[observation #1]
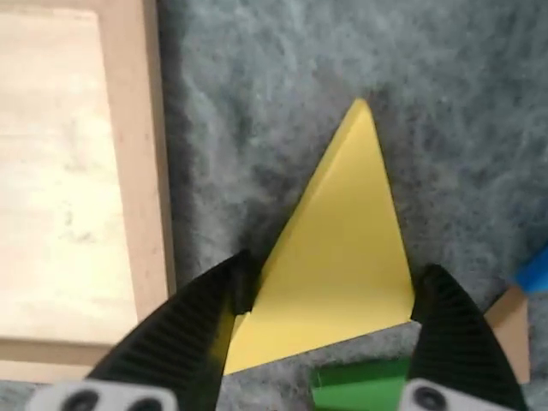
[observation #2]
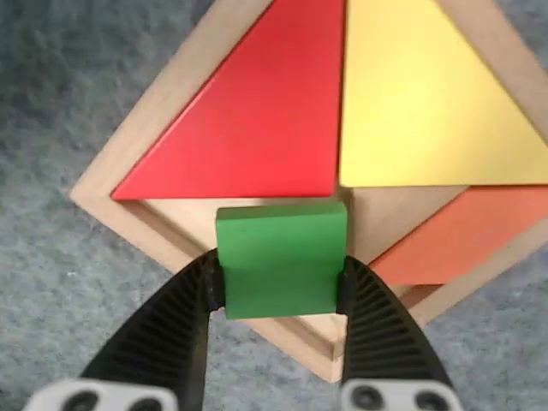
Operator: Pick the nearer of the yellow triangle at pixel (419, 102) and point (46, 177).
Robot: yellow triangle at pixel (419, 102)
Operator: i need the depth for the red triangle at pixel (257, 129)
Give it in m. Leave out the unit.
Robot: 0.11
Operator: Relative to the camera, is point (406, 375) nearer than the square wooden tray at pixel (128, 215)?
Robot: yes
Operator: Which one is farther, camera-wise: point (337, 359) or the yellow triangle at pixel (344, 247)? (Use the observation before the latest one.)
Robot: point (337, 359)
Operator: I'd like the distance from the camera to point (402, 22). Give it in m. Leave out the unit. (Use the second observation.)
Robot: 0.10
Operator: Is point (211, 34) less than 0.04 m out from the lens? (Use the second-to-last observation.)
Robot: no
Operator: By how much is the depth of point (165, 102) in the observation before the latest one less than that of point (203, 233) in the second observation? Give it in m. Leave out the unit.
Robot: 0.04
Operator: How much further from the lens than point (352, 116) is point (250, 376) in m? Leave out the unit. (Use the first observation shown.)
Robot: 0.05
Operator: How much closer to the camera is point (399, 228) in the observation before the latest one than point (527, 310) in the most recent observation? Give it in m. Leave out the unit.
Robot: 0.05
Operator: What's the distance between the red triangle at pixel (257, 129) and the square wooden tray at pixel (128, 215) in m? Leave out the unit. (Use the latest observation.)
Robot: 0.05
